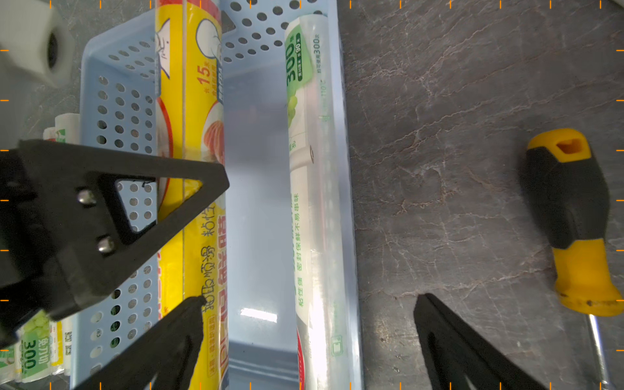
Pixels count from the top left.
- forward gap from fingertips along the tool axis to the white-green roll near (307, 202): 3 in.
